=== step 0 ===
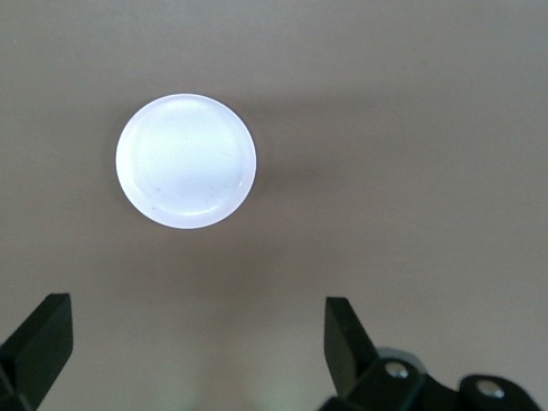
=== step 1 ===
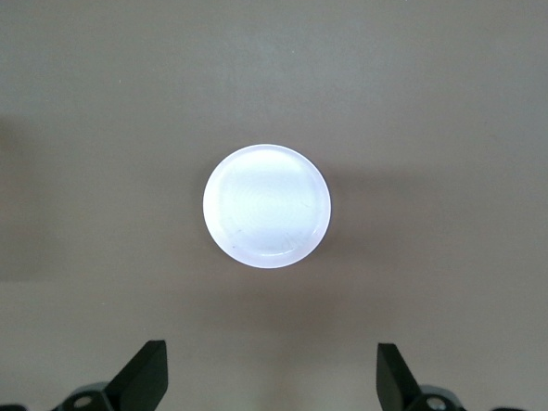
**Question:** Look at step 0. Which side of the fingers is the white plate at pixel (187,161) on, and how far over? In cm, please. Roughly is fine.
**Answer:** 4 cm to the left

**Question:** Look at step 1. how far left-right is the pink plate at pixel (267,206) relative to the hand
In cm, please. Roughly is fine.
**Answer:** 3 cm to the left

